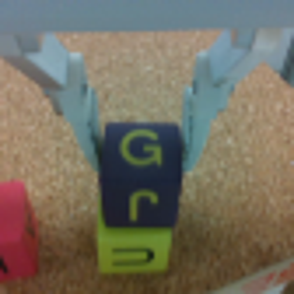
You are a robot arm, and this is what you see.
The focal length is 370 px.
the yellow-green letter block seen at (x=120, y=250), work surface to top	3.5 centimetres
